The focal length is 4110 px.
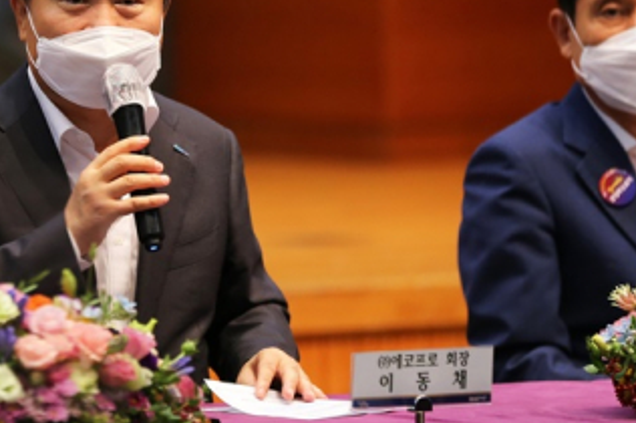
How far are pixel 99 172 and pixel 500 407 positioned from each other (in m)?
0.77

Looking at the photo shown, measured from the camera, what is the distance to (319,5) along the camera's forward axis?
17115 mm

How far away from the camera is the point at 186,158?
643 centimetres

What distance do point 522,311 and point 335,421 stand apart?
135cm

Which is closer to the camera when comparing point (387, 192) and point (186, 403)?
point (186, 403)

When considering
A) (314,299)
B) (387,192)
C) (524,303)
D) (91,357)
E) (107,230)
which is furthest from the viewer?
(387,192)

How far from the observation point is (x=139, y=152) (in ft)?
18.1

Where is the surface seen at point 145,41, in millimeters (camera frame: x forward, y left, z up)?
(6007, 252, 249)

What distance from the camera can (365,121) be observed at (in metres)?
16.8

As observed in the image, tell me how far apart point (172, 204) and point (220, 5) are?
37.7ft

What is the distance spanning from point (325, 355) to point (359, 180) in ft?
17.4

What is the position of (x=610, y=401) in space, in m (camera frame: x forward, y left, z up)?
(5.94, -0.42, -0.27)

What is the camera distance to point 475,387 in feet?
18.4

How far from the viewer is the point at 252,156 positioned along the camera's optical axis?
56.3ft

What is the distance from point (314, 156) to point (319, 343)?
698 cm

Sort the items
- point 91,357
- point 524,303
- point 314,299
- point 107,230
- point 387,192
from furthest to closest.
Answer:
point 387,192 > point 314,299 > point 524,303 > point 107,230 > point 91,357

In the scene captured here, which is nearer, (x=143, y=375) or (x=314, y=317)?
(x=143, y=375)

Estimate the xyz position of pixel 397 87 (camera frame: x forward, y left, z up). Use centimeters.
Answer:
(1674, -32, 50)

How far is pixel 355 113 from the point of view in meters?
16.9

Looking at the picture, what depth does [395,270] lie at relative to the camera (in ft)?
35.0

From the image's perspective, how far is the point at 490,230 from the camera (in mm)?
7028

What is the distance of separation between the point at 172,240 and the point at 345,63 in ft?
35.2

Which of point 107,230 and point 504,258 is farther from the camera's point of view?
point 504,258
